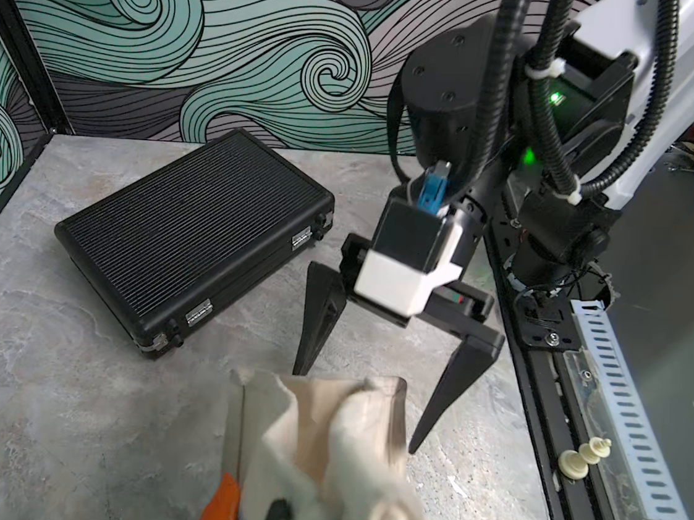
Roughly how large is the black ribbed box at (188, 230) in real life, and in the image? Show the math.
True span ≈ 29.3 cm
Endpoints: (101, 297), (284, 158)
Span in the image = √((284 - 101)² + (297 - 158)²) = 230 px
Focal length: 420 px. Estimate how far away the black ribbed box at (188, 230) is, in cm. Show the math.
Depth = focal length · true span / span in the image = 420 · 29.3 / 230 = 53.5 cm
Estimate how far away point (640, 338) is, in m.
0.498
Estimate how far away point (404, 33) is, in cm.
63.7
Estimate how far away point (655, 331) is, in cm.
50.2
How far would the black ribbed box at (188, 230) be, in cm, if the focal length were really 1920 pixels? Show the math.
Depth = focal length · true span / span in the image = 1920 · 29.3 / 230 = 244.6 cm
